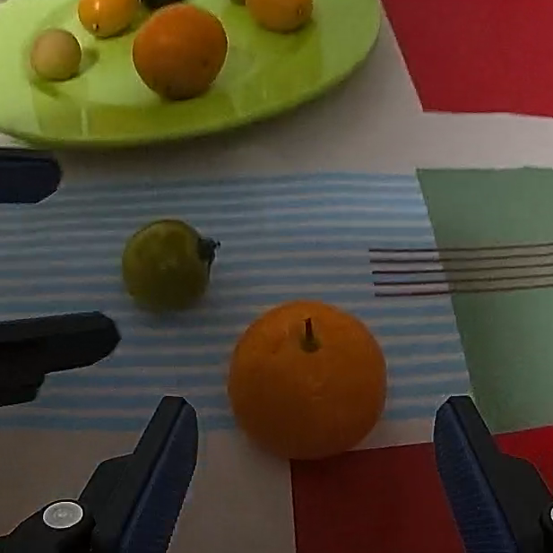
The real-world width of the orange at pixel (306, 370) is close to 3.8 cm.
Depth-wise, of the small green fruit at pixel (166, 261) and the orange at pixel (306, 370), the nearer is the orange.
